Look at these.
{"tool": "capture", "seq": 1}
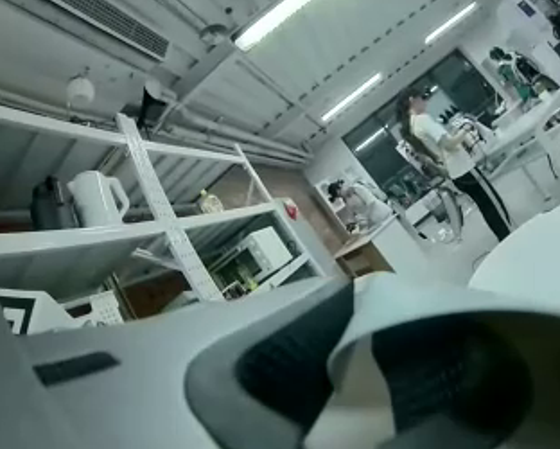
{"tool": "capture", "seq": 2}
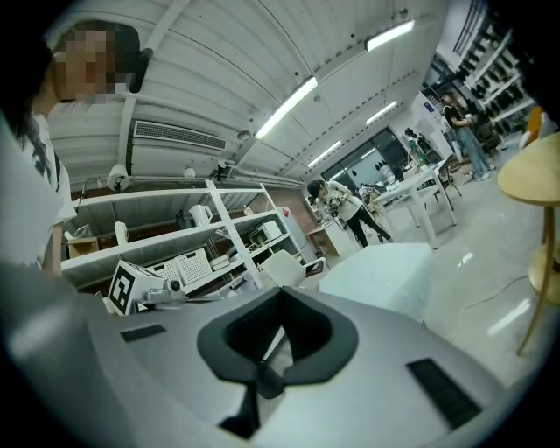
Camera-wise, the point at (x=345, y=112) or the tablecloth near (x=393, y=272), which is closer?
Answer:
the tablecloth near (x=393, y=272)
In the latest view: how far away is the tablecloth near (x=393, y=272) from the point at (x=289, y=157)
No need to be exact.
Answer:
approx. 13 feet
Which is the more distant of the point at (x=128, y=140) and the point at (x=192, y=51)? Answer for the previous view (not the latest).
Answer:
the point at (x=192, y=51)
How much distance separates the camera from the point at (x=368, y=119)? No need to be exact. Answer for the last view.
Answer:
approx. 9 feet
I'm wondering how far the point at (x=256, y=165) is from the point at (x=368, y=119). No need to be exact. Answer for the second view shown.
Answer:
approx. 11 feet
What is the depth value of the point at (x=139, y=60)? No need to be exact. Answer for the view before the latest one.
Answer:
approx. 5 feet
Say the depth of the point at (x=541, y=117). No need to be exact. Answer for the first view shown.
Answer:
approx. 3 feet
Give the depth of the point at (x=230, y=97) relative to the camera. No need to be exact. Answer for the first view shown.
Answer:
approx. 10 feet
